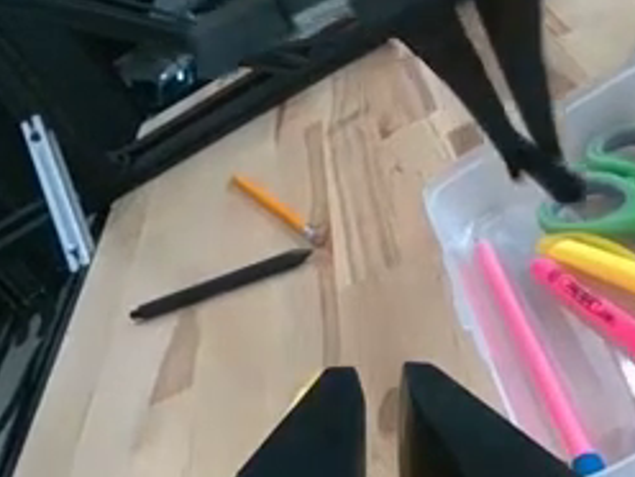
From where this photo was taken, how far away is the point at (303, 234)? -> Approximately 52.9 cm.
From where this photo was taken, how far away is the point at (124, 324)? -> Approximately 57.6 cm.
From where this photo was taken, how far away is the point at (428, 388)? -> Approximately 9.6 cm.
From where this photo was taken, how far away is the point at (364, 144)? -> Approximately 58.8 cm.
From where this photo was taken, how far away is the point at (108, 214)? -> Approximately 78.1 cm.
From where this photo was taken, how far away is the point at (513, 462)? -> Approximately 7.5 cm.
